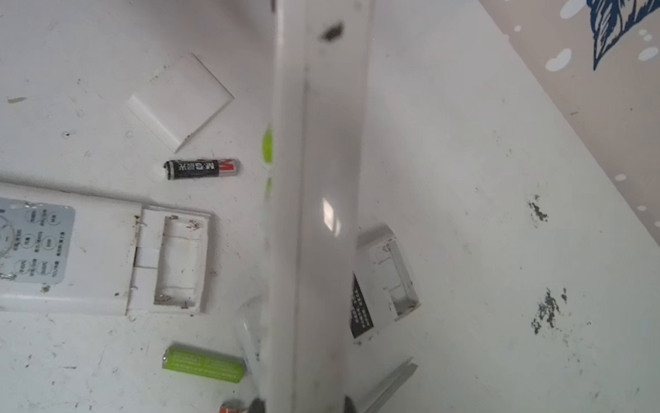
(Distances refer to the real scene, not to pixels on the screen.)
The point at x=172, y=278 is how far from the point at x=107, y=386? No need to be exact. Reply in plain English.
Somewhere around 6 cm.
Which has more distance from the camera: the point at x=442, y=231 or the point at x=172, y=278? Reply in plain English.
The point at x=442, y=231, by depth.
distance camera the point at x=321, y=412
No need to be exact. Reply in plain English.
Close to 6 cm.
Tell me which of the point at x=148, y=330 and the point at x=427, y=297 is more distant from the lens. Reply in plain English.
The point at x=427, y=297, I'd say.
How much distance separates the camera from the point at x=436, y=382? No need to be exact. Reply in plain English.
The depth is 29 cm.
